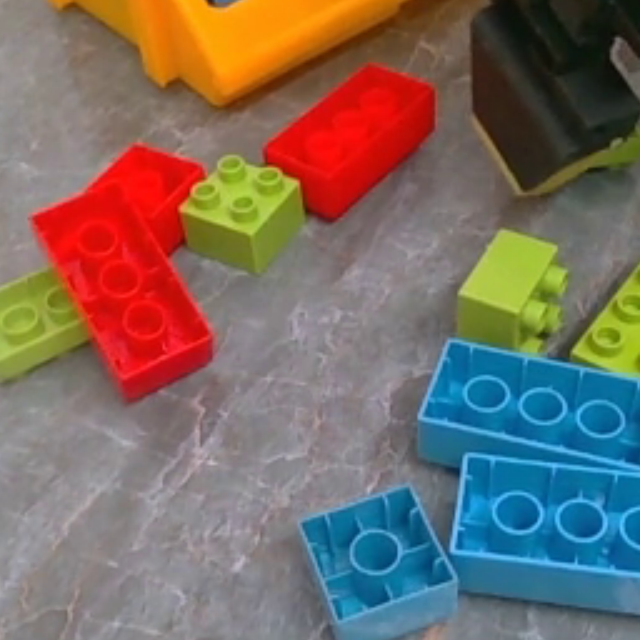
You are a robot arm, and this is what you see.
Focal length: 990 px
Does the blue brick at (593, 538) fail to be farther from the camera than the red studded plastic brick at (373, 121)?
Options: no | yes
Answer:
yes
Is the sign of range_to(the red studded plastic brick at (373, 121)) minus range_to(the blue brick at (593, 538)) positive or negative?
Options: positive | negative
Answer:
positive
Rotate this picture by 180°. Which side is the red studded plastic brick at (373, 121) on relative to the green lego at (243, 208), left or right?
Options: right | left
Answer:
left
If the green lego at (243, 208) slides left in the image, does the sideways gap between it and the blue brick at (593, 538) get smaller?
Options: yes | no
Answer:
no
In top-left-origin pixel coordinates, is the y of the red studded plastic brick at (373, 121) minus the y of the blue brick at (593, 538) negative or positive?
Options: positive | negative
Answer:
negative
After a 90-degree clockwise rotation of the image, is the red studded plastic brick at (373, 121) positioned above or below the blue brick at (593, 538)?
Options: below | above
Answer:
above
